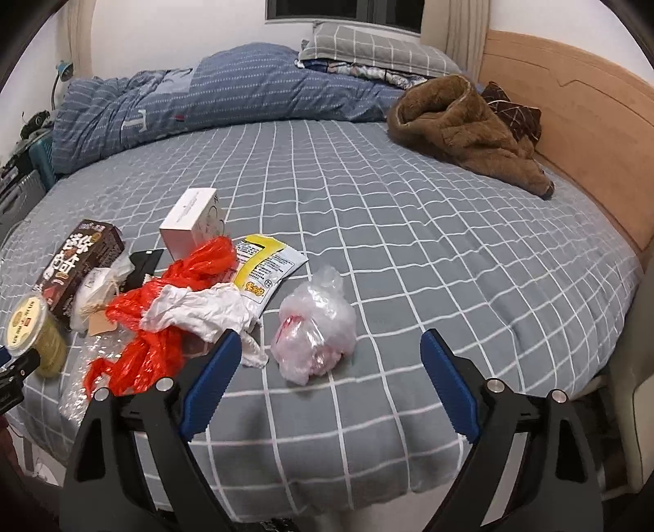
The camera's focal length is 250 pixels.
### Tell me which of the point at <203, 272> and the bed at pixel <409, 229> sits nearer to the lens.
the point at <203, 272>

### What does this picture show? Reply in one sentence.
A bed with a grey and white grid-patterned sheet holds boxes, plastic bags, a tub and a yellow and white packet, with bedding toward the back and two dark gripper jaws with blue pads in the foreground.

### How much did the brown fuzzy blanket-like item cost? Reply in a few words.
Can't tell from the photo.

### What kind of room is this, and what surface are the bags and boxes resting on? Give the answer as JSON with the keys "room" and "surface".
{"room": "bedroom", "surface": "bed"}

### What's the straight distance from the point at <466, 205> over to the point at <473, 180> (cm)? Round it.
14 centimeters

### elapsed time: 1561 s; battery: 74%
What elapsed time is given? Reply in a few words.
1561 s

